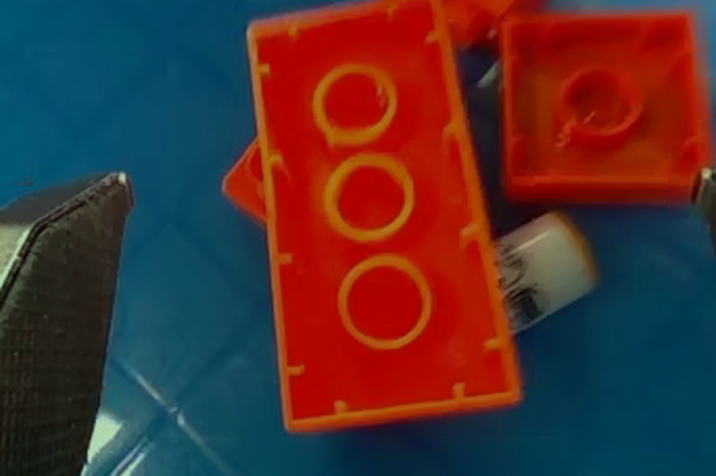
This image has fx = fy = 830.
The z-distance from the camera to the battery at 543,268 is 13.3 cm.
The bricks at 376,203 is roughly 3.3 cm across.
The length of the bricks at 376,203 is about 6.4 cm.
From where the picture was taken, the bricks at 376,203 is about 12.9 cm away.
